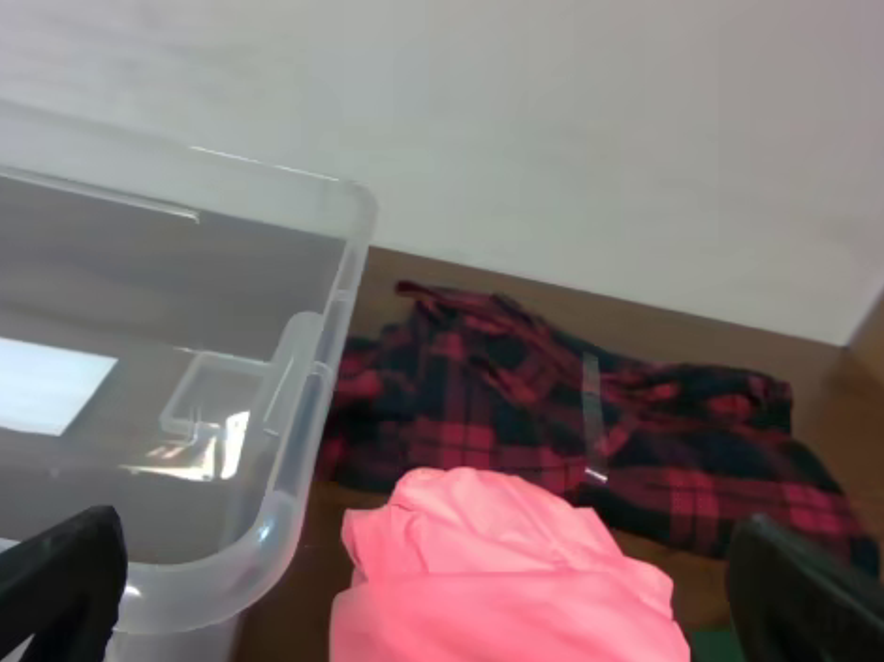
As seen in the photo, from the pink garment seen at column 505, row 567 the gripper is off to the left.
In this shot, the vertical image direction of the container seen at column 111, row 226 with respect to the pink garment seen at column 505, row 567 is up.
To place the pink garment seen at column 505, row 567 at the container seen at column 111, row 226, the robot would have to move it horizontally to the left in the image.
